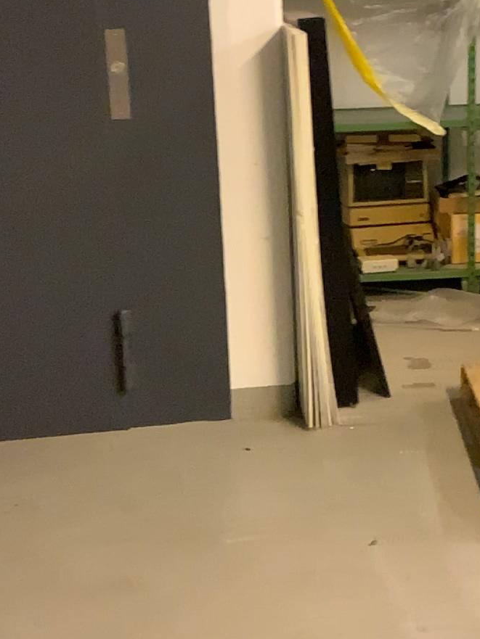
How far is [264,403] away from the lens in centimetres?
432

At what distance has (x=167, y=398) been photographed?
167 inches

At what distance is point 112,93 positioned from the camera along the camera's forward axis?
12.9ft

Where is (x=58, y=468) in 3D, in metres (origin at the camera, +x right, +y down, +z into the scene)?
(-0.60, 0.49, 3.95)

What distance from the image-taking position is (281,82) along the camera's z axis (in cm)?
396

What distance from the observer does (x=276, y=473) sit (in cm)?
381

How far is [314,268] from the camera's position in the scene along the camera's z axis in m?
4.11

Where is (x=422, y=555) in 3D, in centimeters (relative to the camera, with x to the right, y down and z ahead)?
(50, 65, 319)

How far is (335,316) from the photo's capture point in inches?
168

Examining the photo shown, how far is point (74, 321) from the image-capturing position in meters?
4.14

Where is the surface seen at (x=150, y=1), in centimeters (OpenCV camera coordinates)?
(-30, -106, 385)

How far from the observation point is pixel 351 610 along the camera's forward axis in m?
2.95
